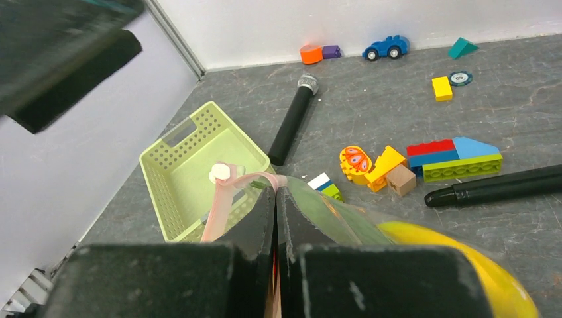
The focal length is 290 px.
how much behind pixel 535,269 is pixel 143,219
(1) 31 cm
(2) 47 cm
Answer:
1
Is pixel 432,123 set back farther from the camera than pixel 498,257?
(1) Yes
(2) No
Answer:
1
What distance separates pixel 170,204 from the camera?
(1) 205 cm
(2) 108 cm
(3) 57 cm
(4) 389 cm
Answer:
3
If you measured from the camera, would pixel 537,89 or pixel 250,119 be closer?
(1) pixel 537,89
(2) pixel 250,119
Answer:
1
